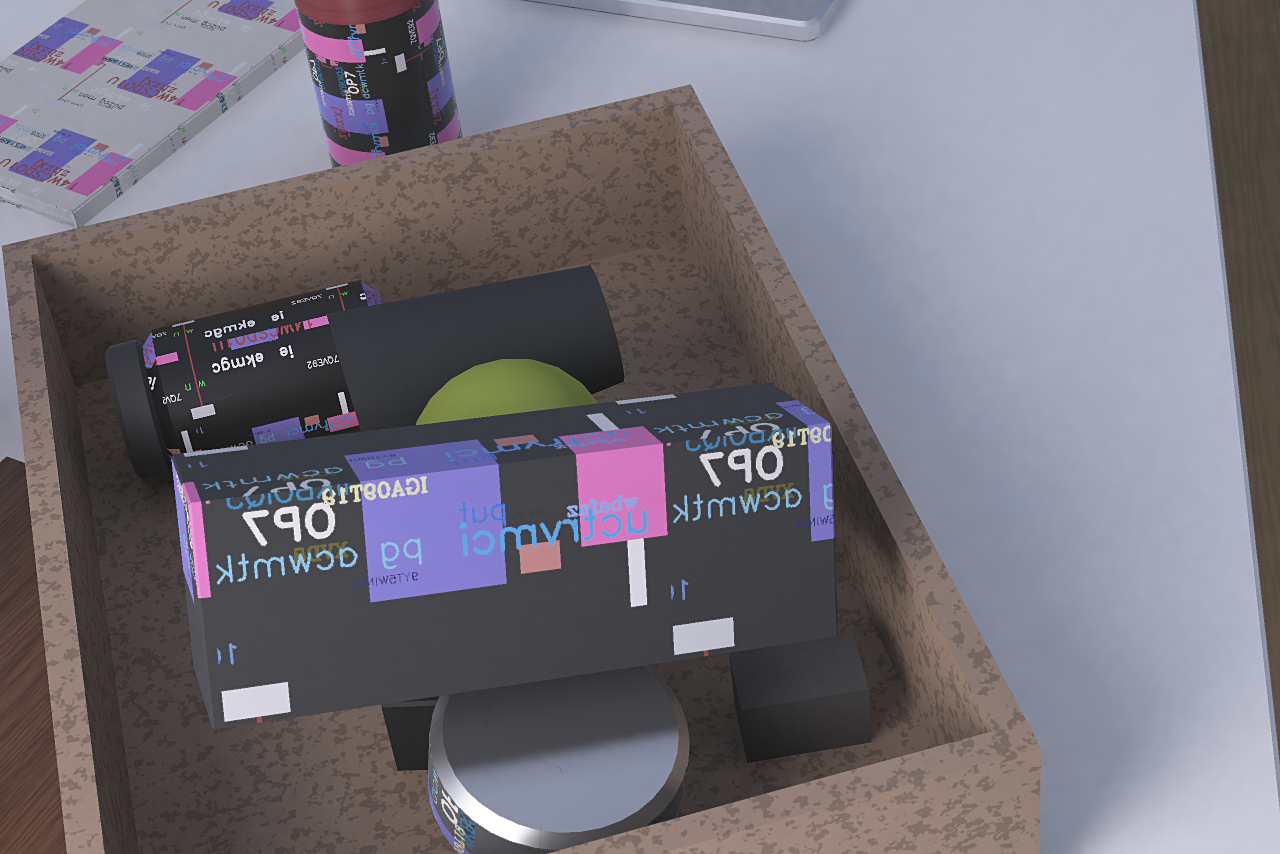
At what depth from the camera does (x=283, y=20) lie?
124.6 centimetres

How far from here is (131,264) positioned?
1.017m

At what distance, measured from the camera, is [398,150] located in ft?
3.620

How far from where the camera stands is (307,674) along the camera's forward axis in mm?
748

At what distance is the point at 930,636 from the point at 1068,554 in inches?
5.05

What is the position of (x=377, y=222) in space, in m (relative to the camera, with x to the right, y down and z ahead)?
(-0.113, -0.088, 1.036)

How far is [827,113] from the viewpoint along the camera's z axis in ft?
3.779

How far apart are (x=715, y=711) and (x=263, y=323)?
9.80 inches

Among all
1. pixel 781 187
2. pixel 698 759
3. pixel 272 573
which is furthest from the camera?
pixel 781 187

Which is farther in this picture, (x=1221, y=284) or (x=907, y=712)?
(x=1221, y=284)

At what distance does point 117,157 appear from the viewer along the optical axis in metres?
1.166

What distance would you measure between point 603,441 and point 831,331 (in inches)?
11.12

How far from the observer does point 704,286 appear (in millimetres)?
1057

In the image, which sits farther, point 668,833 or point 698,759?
point 698,759

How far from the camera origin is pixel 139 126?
118.5 cm

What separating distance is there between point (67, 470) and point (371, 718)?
15.8cm

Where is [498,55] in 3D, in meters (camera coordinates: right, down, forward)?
(-0.071, -0.187, 1.219)
